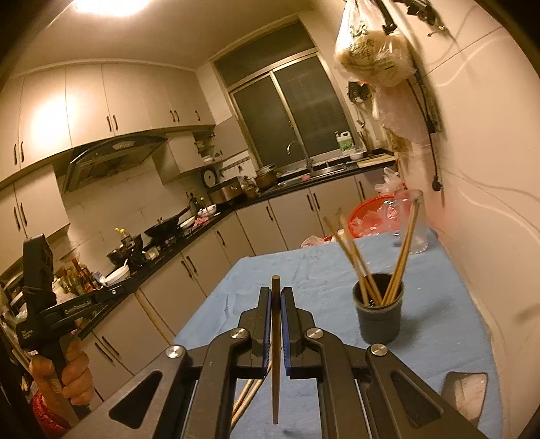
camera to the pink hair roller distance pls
Not visible
Point to a dark holder cup.
[377, 312]
